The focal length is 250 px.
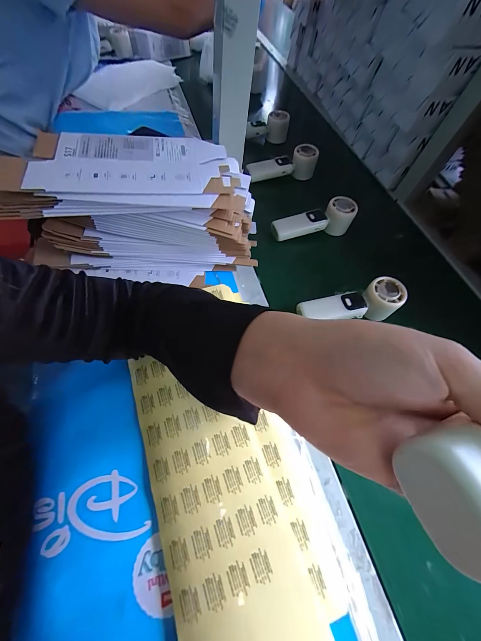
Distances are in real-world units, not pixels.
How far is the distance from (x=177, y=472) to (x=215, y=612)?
114mm

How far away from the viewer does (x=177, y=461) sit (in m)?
0.271

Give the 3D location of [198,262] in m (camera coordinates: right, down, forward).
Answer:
(-0.067, -0.094, 0.404)

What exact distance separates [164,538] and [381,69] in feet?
3.079

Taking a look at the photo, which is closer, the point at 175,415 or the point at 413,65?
the point at 175,415

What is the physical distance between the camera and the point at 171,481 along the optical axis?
10.39 inches

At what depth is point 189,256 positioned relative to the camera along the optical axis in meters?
0.392

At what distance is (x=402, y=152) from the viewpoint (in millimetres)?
573

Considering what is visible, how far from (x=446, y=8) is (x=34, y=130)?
2.780ft

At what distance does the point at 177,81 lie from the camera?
808 mm

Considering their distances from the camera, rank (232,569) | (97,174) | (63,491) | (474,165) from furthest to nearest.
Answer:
(474,165) → (97,174) → (63,491) → (232,569)

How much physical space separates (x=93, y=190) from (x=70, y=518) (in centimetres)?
35.0

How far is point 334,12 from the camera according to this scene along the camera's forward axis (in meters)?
0.733

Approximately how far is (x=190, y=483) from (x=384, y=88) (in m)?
0.838

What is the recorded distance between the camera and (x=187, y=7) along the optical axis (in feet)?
1.859

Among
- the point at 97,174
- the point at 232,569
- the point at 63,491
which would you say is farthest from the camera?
the point at 97,174

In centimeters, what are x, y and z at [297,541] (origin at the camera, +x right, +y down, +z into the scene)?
(5.5, 21.6, 24.5)

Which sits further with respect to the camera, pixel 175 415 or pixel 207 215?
pixel 207 215

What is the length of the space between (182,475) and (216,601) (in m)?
0.103

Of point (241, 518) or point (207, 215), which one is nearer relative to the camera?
point (241, 518)

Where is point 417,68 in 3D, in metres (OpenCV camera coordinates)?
(0.332, -0.473, 0.474)

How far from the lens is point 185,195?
1.021ft

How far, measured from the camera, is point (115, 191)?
29.6cm
